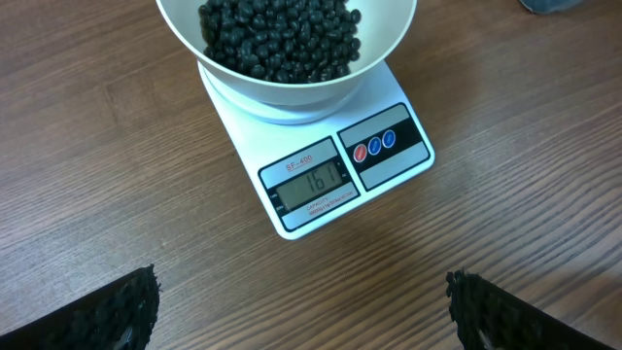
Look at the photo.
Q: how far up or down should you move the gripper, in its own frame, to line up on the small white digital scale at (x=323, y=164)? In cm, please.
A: down 3.3
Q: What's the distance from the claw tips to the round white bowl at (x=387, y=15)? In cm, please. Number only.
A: 21.4
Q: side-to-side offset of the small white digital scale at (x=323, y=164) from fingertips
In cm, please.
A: right 0.9
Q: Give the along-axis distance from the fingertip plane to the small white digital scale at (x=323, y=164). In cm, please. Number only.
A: 16.4
